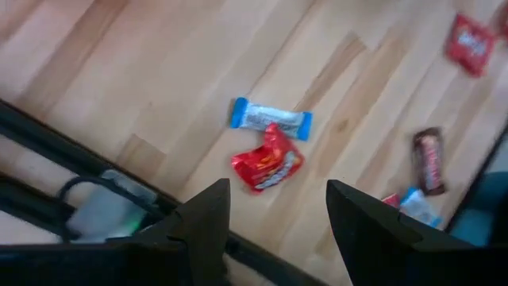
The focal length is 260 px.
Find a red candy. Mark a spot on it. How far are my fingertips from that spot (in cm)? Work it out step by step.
Where the fingertips would meet: at (280, 190), depth ≈ 11.0 cm
Red candy: at (470, 48), depth ≈ 36.6 cm
Forward = object depth − fingertip depth = 36.6 − 11.0 = 25.6 cm
Right of the fingertips ≈ 29.8 cm
Down from the fingertips ≈ -15.8 cm
Total distance = √(forward² + right² + down²) = √(25.6² + 29.8² + (-15.8)²) = 42.3 cm
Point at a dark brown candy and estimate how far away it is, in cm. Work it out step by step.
Location: (427, 139)
Edge pixels: (426, 129), (431, 195)
Span in pixels = √((431 − 426)² + (195 − 129)²) = 66 px
Actual span ≈ 9.3 cm
Distance = focal length × actual span / span in pixels = 260 × 9.3 / 66 = 36.6 cm
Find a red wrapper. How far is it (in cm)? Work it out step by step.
Location: (263, 166)
Edge pixels: (244, 181), (289, 141)
Span in pixels = √((289 − 244)² + (181 − 141)²) = 60 px
Actual span ≈ 6.7 cm
Distance = focal length × actual span / span in pixels = 260 × 6.7 / 60 = 29.0 cm
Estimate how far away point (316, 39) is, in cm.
29.8
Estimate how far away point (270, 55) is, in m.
0.284
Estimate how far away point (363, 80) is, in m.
0.325
